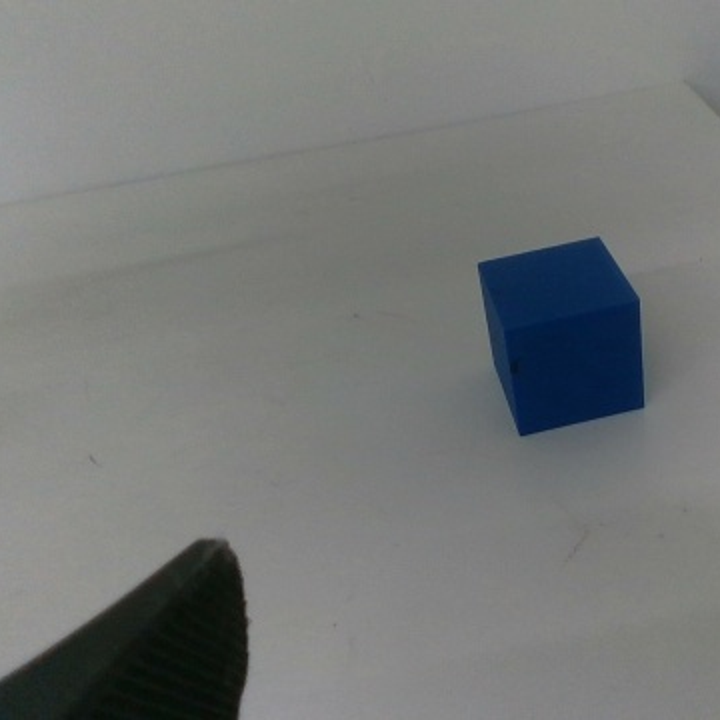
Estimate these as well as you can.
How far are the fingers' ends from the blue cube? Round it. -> 22cm.
